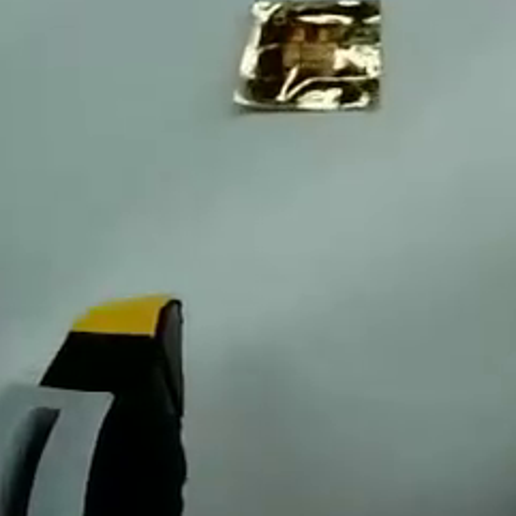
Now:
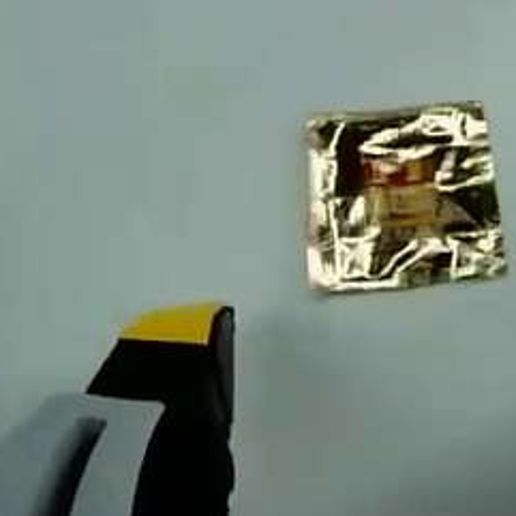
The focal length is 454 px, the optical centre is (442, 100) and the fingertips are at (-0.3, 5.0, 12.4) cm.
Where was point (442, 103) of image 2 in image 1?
out of view
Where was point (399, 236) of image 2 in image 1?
[304, 74]
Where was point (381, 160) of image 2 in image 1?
[301, 25]
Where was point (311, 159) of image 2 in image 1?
[250, 27]
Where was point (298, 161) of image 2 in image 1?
[241, 30]
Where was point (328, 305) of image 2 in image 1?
[246, 116]
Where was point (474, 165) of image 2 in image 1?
[367, 36]
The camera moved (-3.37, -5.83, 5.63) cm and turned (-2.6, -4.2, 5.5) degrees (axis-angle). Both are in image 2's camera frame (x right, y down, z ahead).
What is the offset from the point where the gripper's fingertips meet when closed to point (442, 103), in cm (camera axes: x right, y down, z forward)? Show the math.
Match in image 1: out of view, so can't triangulate
Depth by eye ≈ 16.4 cm
Right of the camera = (x − centre x) × depth ÷ focal length = (442 − 442) × 16.4 ÷ 454 = 0.0 cm
Down from the camera = (y − centre y) × depth ÷ focal length = (103 − 100) × 16.4 ÷ 454 = 0.1 cm
From the fingertips = (right, down, depth) − fingertips = (0.0, 0.1, 16.4) − (-0.3, 5.0, 12.4) = (0.3, -4.9, 4.0) cm
Would the fingertips close on that exact spot? no
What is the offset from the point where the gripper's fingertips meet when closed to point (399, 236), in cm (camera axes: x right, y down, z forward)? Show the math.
Match in image 1: (304, 74)
Lens distortion: small
Corrected for the turn = (304, 74) rotated by (2.6, 4.2, -5.5) degrees = (336, 66)
Parallax in y = 66 − 236 = -170 px
Pixels from centre = 66 − 100 = -34 px
Depth = (focal length × move down − pixels from centre × move ahead) ÷ parallax = (454 × (-5.83) − (-34) × 5.63) ÷ (-170) = (-2646.82 − (-191.42)) ÷ (-170) = -2455.4 ÷ (-170) = 14.4 cm
Right of the camera ≈ -1.4 cm
Down from the camera ≈ 4.5 cm
From the fingertips = (right, down, depth) − fingertips = (-1.4, 4.5, 14.4) − (-0.3, 5.0, 12.4) = (-1.1, -0.5, 2.0) cm
Would the fingertips close on that exact spot? no
